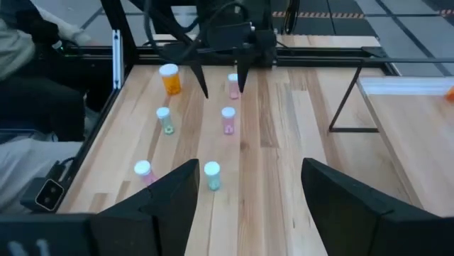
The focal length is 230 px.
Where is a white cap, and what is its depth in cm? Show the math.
Pixel: (169, 70)
Edges: (159, 70), (177, 70)
Size in the image = 177 - 159 = 18 px
Physical size: about 4.5 cm
Depth = focal length * physical size / size in the image = 230 * 4.5 / 18 = 57.5 cm
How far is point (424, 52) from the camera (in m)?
2.180
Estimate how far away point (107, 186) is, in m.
0.430
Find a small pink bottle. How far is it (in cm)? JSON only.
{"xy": [228, 112], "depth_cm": 46.8}
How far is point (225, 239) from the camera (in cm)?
36.9
